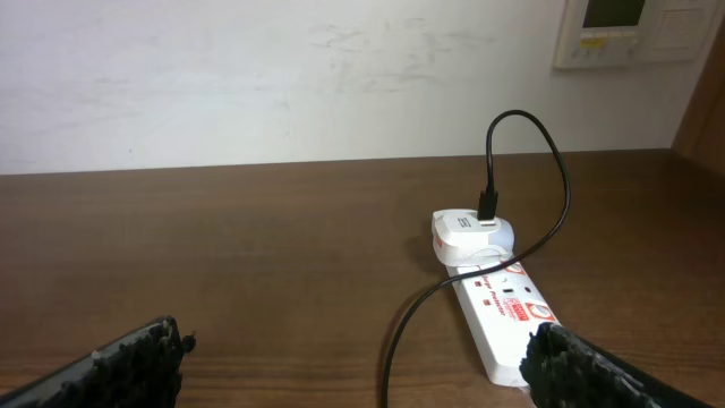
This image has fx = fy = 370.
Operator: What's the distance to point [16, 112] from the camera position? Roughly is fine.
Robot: around 0.56 m
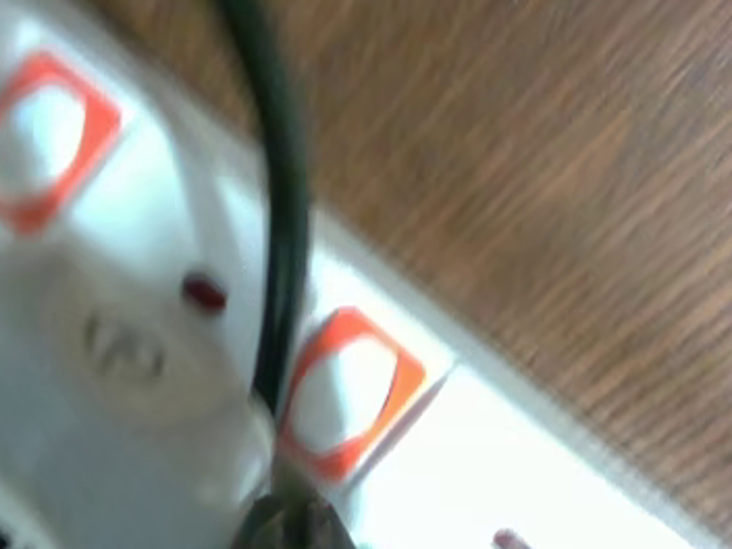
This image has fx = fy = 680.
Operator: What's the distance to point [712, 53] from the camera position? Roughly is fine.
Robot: around 0.10 m
